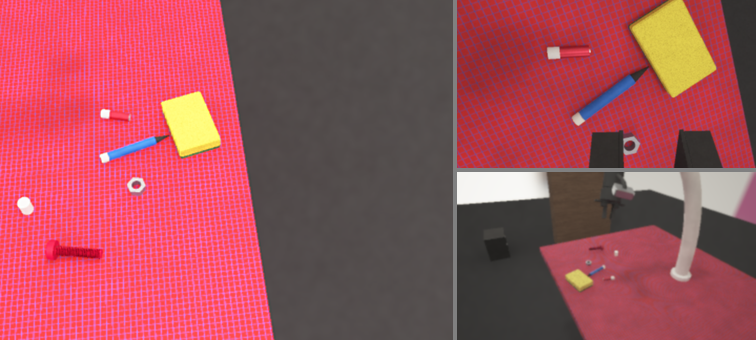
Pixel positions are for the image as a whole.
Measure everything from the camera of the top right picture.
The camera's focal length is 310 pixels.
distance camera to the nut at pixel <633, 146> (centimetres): 43.0
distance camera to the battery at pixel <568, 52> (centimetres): 37.5
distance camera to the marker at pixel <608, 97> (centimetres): 39.7
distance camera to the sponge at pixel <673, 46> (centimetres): 37.7
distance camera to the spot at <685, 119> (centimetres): 43.7
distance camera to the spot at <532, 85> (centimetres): 39.5
